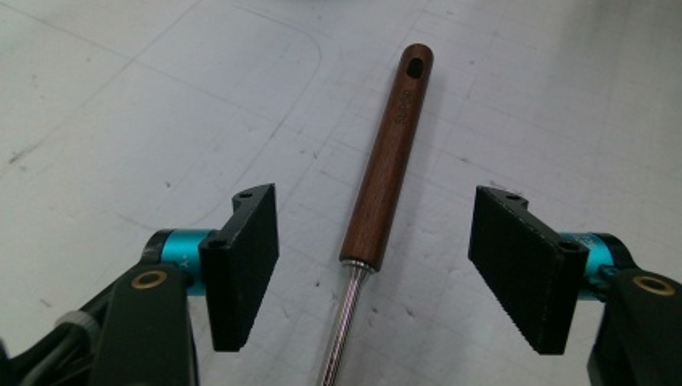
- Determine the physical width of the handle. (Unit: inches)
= 0.7
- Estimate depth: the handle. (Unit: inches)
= 6.1
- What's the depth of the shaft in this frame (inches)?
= 5.4
